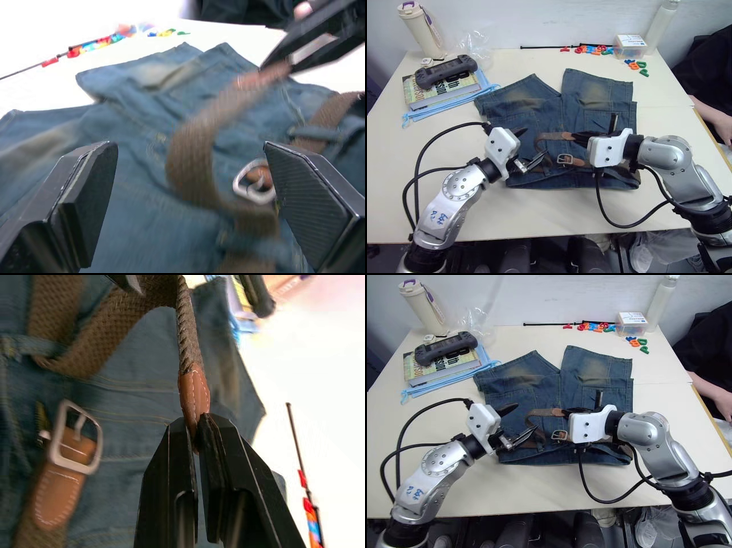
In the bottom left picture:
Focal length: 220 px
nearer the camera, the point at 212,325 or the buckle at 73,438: The buckle at 73,438.
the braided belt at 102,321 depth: 15 cm.
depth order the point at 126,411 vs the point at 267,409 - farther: The point at 267,409.
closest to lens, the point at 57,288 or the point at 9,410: The point at 9,410.
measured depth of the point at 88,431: 18 cm.
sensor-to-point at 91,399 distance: 19 cm.
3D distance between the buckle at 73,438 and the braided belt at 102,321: 8 cm.
